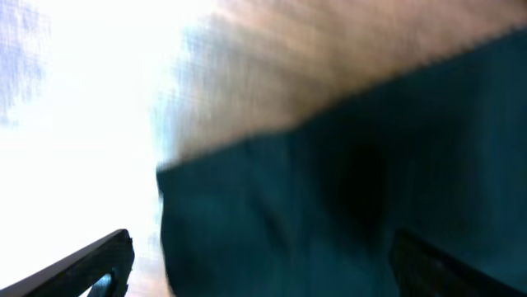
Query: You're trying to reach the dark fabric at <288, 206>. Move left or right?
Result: right
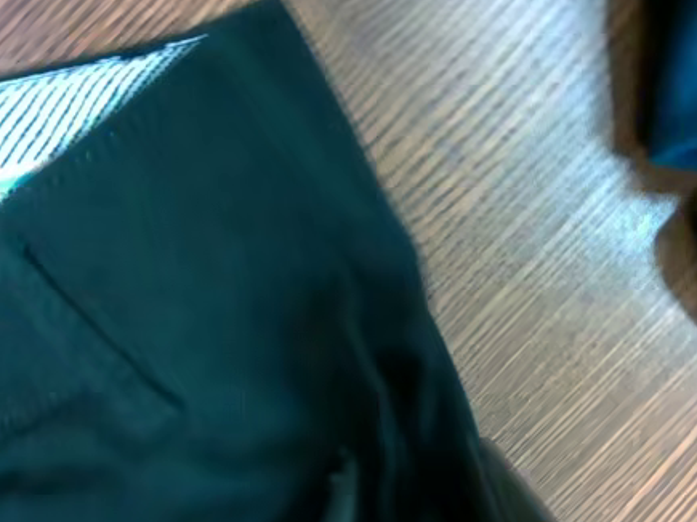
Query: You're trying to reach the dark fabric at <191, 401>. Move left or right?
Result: left
